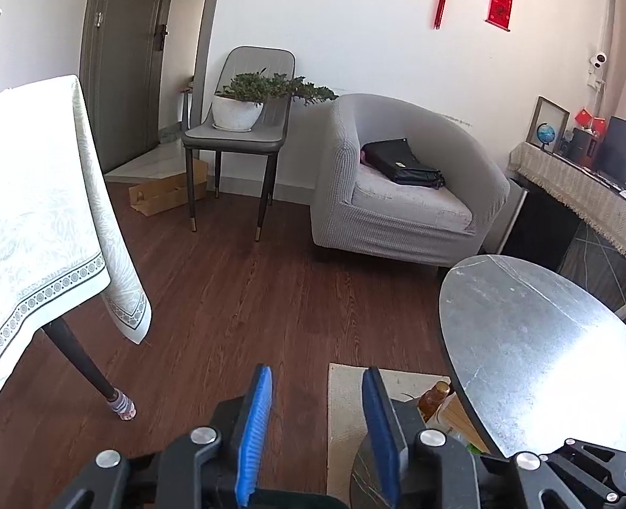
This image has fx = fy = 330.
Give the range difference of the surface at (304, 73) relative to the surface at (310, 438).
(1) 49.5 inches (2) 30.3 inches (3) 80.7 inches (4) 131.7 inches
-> (2) 30.3 inches
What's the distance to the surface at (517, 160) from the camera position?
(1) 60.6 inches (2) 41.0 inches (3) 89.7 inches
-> (1) 60.6 inches
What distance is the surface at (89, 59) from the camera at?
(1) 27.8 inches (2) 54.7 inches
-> (2) 54.7 inches
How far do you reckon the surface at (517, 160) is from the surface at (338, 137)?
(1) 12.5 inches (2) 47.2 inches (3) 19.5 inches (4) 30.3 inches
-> (2) 47.2 inches
